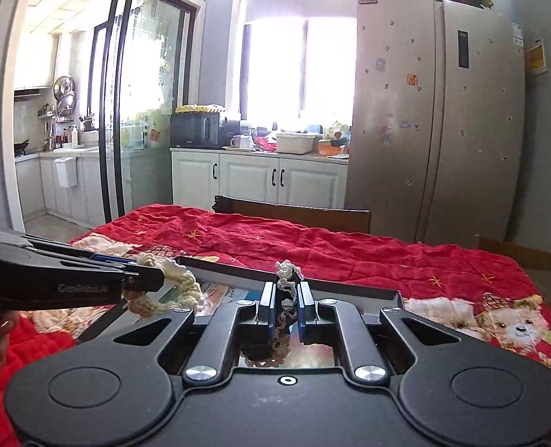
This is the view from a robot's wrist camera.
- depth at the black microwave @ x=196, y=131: 2015 mm
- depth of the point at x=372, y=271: 466 mm
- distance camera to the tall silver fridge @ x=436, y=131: 1159 mm
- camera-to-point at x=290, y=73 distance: 2098 mm
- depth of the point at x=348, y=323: 79 mm
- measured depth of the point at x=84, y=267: 117 mm
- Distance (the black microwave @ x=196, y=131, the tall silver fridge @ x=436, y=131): 1613 mm
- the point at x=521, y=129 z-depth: 985 mm
